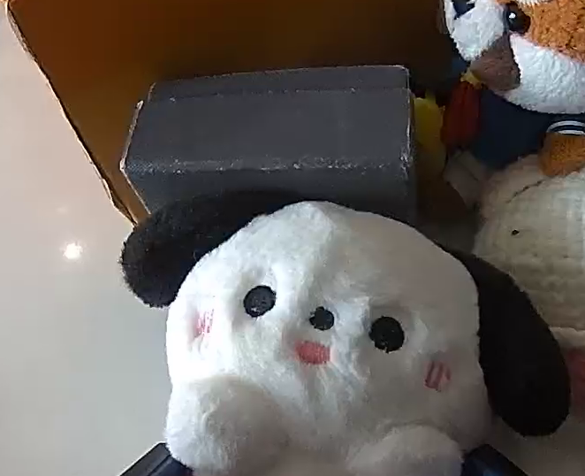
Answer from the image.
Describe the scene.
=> A white plush dog with floppy black ears and pink cheek marks fills the lower part of the view. Behind it is a dark grey box in front of a brown surface, with other soft toys partly visible on the right. A pale, shiny surface shows on the left.
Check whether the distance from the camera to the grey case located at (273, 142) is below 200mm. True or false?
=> True
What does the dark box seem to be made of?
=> It seems to be made of cardboard, with worn edges.
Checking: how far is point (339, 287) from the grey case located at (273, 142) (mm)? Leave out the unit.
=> 47
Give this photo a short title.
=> Plush toys beside a dark box
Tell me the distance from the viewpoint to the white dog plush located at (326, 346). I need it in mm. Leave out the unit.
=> 129
